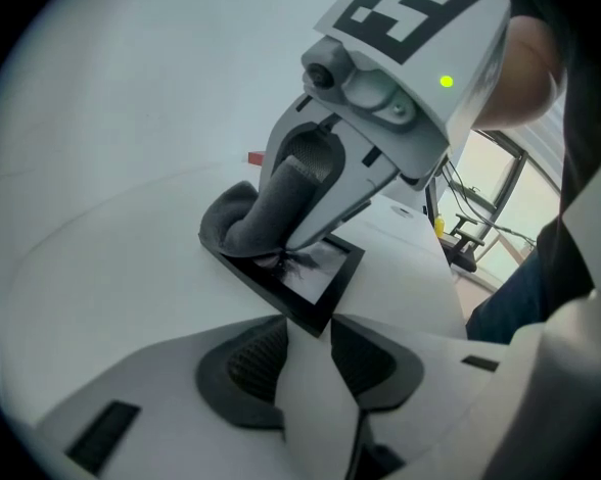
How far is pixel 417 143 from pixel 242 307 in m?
0.17

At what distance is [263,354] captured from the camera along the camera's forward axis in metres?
0.05

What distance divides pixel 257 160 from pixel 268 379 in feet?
1.73

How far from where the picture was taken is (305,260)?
15.6cm

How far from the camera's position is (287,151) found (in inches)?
5.03

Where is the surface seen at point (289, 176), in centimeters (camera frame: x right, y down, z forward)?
(-0.8, -4.8, 11.1)

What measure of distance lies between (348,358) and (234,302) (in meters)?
0.09

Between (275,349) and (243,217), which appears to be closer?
(275,349)

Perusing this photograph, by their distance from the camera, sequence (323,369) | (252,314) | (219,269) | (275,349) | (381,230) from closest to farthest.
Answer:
(275,349)
(323,369)
(252,314)
(219,269)
(381,230)

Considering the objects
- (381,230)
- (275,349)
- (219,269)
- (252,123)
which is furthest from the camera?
(252,123)

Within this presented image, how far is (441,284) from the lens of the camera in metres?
0.17

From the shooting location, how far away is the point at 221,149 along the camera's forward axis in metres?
0.39

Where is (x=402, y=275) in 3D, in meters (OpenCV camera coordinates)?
(0.128, 0.045, 0.170)

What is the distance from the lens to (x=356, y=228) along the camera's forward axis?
243 millimetres

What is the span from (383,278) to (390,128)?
150 mm

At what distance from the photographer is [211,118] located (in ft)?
1.04

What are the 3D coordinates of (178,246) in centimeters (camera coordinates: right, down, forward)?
(-13.6, 0.7, 14.8)

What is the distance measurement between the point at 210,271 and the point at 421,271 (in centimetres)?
26.3

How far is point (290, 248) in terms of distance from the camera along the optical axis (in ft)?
0.44

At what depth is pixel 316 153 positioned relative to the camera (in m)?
0.13

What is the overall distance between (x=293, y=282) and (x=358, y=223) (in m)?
0.18

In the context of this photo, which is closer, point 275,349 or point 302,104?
point 275,349

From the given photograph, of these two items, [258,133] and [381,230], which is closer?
[381,230]
